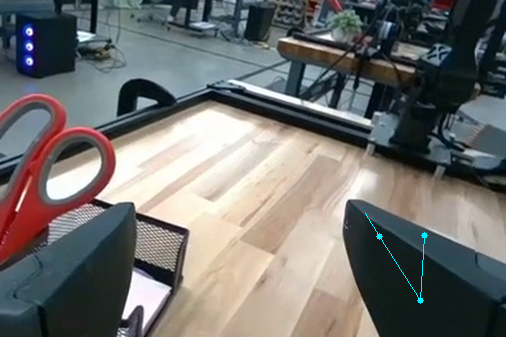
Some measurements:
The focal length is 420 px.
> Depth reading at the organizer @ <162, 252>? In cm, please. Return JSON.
{"estimate_cm": 33.8}
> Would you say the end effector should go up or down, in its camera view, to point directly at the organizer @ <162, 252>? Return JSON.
{"estimate": "down"}
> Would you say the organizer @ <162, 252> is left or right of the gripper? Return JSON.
{"estimate": "left"}
